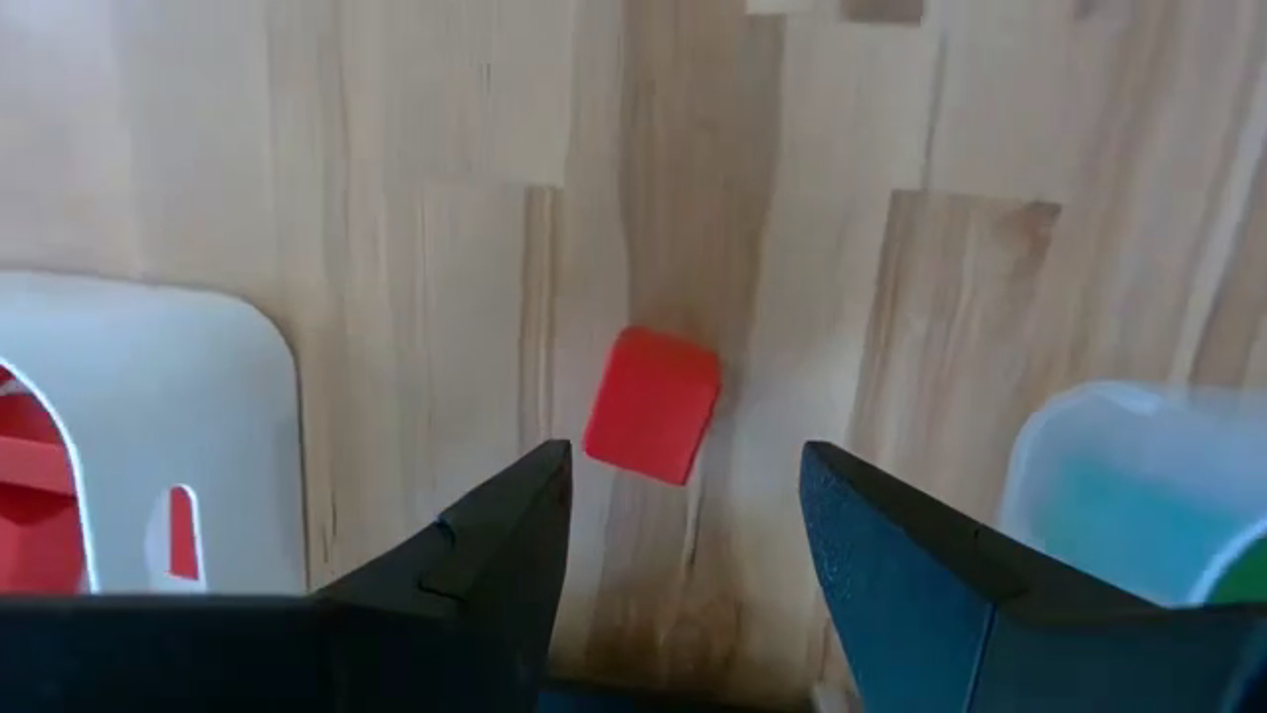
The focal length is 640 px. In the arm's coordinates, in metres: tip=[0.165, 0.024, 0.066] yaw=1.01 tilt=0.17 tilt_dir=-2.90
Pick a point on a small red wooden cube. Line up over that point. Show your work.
Small red wooden cube: pixel (650, 405)
Going straight down, the gripper lands at: (706, 386)
Gap right in the image ≈ -0.013 m
Gap up in the image ≈ -0.005 m
Image right, in the arm's axes = (cos(yaw), sin(yaw)) = (cos(1.01), sin(1.01)) = (0.532, 0.847)
Image up, in the arm's axes = (-sin(yaw), cos(yaw)) = (-0.847, 0.532)
Move = gap right · image right + gap up · image up = -0.013 · (0.532, 0.847) + (-0.005) · (-0.847, 0.532) = (-0.003, -0.014) m
Target = tip + move = (0.165, 0.024) + (-0.003, -0.014) = (0.162, 0.010) m
Length of the move = √((-0.003)² + (-0.014)²) = 0.014 m
Lined up already (within 0.02 m)? 0.014 < 0.02, so yes
